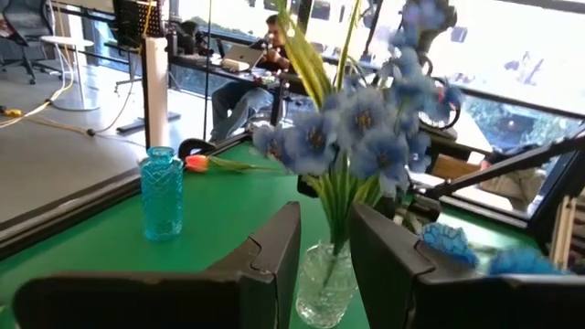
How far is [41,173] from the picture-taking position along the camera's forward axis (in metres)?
1.94

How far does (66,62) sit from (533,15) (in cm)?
491.3

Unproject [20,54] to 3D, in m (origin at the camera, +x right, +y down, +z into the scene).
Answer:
(-3.157, -1.300, 3.372)

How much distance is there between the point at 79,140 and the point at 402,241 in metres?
2.96

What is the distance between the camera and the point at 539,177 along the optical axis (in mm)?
2696

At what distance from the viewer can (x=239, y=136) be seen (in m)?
0.82

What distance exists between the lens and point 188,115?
3324mm

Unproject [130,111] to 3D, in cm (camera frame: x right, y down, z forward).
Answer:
(-173.3, -58.3, 308.7)

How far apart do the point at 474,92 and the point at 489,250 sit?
299.1cm

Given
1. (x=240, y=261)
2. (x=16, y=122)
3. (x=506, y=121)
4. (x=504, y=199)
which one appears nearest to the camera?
(x=240, y=261)

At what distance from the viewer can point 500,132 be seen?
3.01 m

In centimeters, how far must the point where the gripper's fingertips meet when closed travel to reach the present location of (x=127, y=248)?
39.9

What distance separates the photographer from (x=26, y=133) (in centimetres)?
234.4

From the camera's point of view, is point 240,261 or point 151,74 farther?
point 151,74

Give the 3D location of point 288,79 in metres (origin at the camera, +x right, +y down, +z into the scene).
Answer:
(-0.026, -0.332, 1.122)

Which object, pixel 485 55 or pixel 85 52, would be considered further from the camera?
pixel 85 52

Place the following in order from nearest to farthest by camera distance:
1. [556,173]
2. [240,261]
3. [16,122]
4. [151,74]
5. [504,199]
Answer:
[240,261]
[556,173]
[504,199]
[151,74]
[16,122]

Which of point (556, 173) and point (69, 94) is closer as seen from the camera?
point (556, 173)

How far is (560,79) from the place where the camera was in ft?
8.86

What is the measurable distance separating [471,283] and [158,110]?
240.1 cm

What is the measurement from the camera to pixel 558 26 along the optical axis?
2.59 m

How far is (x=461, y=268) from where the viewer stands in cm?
6.3

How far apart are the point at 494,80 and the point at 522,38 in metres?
0.41

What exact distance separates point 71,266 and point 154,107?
6.602ft

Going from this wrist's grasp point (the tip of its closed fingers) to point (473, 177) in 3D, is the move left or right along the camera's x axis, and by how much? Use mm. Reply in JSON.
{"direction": "right", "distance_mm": 377}

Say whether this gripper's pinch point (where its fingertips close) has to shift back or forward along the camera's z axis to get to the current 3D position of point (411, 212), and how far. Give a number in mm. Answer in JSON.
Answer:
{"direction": "forward", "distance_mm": 257}

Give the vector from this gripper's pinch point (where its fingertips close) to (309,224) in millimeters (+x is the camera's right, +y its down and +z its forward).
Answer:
(15, 84, 428)
